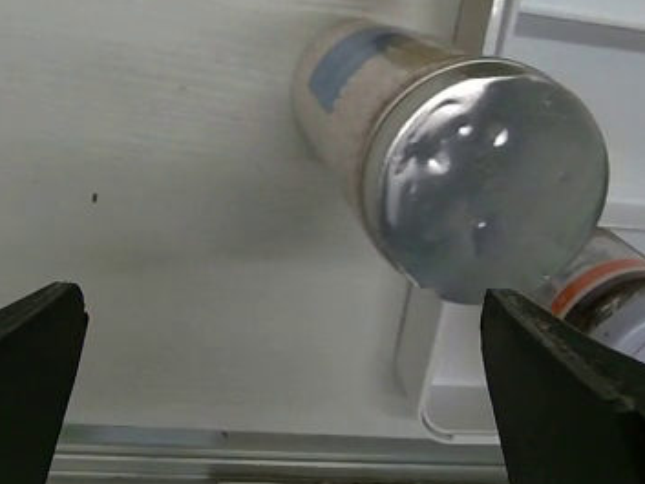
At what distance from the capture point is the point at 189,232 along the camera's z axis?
0.314 m

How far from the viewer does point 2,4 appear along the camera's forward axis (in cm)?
26.8

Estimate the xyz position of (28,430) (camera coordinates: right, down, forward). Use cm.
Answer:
(-5.1, 3.2, 12.3)

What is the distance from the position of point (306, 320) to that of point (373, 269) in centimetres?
4.0

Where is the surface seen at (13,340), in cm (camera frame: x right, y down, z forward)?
(-5.1, 1.6, 11.7)

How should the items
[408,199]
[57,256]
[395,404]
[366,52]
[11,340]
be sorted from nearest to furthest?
1. [11,340]
2. [408,199]
3. [366,52]
4. [57,256]
5. [395,404]

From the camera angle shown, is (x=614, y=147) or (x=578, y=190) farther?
(x=614, y=147)

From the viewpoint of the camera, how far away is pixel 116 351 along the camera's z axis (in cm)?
32.9

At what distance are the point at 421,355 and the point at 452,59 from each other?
7.00 inches

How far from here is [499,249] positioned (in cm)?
17.0

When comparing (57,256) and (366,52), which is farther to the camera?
(57,256)

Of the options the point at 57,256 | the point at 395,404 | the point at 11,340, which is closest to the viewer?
the point at 11,340

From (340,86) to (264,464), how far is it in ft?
0.737

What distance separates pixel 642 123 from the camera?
1.052 feet

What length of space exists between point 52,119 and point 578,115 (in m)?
0.210

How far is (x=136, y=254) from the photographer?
1.029 ft

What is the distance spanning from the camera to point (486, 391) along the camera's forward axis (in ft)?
1.175

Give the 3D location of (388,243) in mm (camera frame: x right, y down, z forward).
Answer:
(15, 0, 168)

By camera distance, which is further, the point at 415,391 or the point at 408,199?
the point at 415,391

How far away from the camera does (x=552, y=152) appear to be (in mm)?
164

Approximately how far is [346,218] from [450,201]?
160mm

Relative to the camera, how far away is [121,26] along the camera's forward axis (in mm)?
278

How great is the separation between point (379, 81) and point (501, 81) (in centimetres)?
4.2
